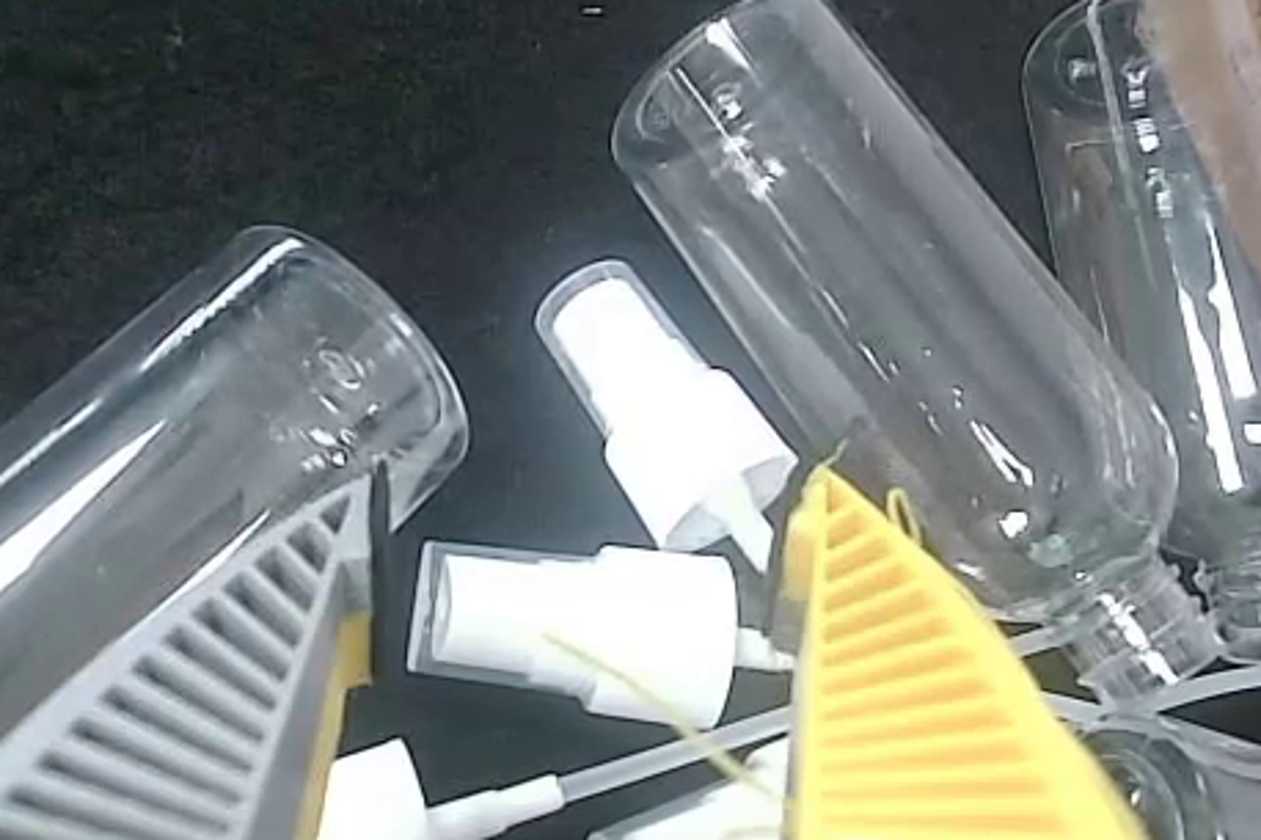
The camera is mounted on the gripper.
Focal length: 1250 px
How much distance separates the camera from the bottle seen at 926,356? (in centimeters) Tell me briefly.
Around 17.6 cm.

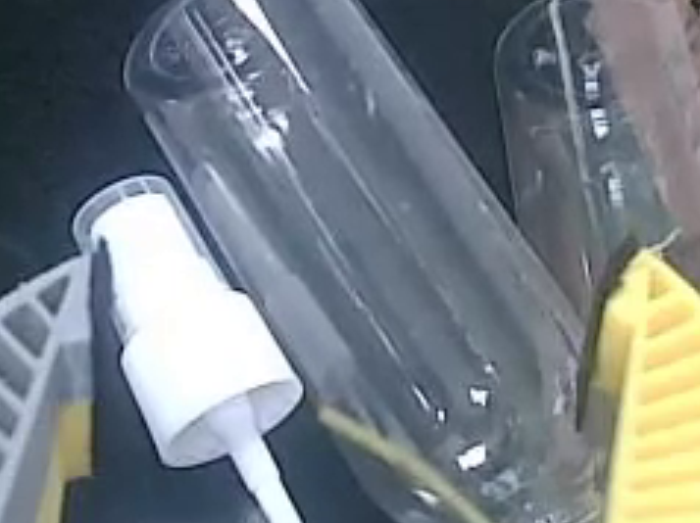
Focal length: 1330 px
How much distance separates the camera from the spray cap seen at 213,380? (in centimeters) Tell me briefly.
Around 18.6 cm.

